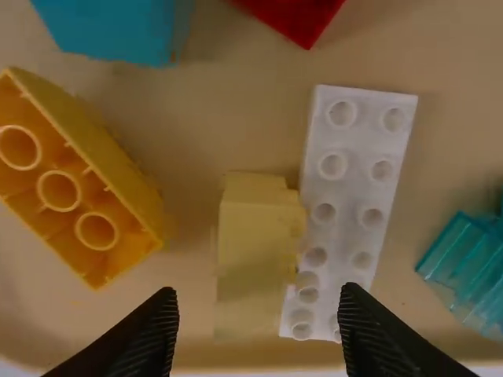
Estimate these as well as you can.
<question>Which should a helper touch first if told to work through the objects from right to left in this photo, the pale yellow block at (255,251) or the white brick at (354,173)?
A) the white brick B) the pale yellow block</question>
<answer>A) the white brick</answer>
<question>Sorting the pale yellow block at (255,251) and the white brick at (354,173) by pixel x in ascending order, which comes first, the pale yellow block at (255,251) or the white brick at (354,173)?
A) the white brick B) the pale yellow block</question>
<answer>B) the pale yellow block</answer>
